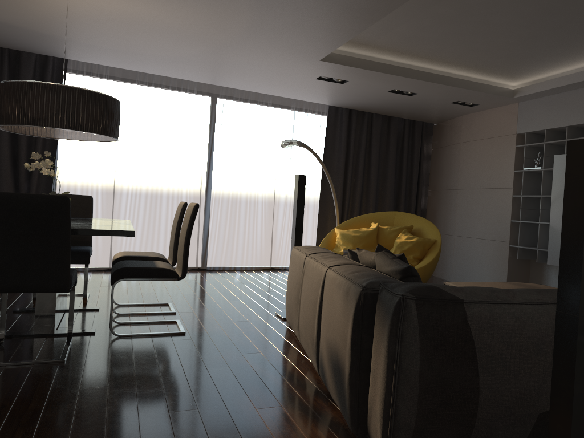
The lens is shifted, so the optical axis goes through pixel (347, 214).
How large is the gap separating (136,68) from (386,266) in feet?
15.5

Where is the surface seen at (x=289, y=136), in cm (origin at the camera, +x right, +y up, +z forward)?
(-87, 118, 758)

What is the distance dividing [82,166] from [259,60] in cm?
278

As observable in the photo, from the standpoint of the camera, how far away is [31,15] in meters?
4.36

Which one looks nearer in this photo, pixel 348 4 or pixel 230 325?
pixel 348 4

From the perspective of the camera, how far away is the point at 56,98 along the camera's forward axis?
11.2 feet

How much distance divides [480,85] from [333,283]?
426 cm

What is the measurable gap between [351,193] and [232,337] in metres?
4.48

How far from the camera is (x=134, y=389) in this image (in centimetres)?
256

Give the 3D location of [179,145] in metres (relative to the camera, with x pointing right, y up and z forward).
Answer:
(-2.28, 0.93, 6.80)

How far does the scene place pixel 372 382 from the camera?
6.67ft

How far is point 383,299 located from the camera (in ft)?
6.60

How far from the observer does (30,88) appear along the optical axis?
11.1 feet

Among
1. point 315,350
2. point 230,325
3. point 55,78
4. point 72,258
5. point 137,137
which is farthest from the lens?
point 137,137

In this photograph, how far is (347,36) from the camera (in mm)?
4385

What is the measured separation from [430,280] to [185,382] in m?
5.27

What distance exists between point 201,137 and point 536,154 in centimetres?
446

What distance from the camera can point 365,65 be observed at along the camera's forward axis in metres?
5.39

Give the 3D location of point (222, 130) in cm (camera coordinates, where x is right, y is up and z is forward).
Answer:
(-178, 119, 713)

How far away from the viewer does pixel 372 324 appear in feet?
7.07

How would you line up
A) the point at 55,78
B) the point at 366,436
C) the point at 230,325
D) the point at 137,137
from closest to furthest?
the point at 366,436 < the point at 230,325 < the point at 55,78 < the point at 137,137

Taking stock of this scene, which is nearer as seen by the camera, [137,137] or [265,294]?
[265,294]

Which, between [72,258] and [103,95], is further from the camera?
[72,258]
